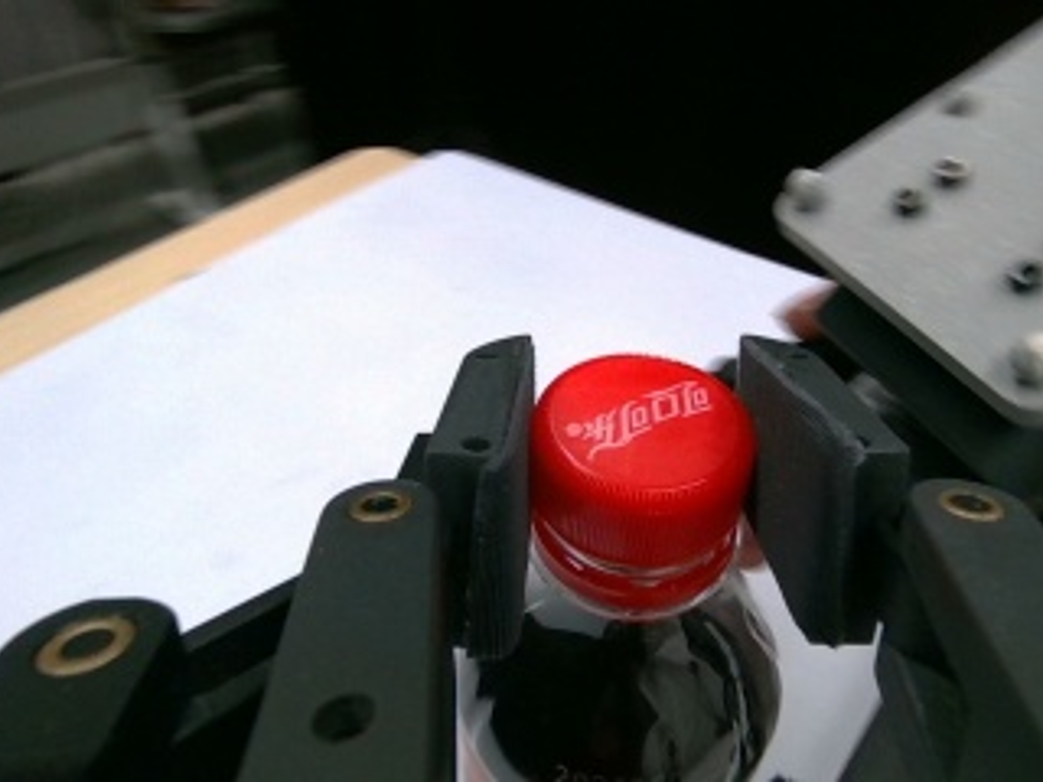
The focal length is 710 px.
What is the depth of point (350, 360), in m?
0.430
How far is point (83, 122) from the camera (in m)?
1.410
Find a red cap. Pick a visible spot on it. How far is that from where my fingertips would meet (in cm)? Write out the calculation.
Where the fingertips would meet: pixel (653, 403), depth ~ 11.2 cm
Red cap: pixel (640, 448), depth ~ 9.3 cm
Ahead = object depth - fingertip depth = 9.3 - 11.2 = -1.9 cm
Right of the fingertips ~ -0.3 cm
Down from the fingertips ~ 0.6 cm
Straight-line distance = sqrt(ahead**2 + right**2 + down**2) = sqrt((-1.9)**2 + (-0.3)**2 + 0.6**2) = 2.0 cm
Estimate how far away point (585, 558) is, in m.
0.093
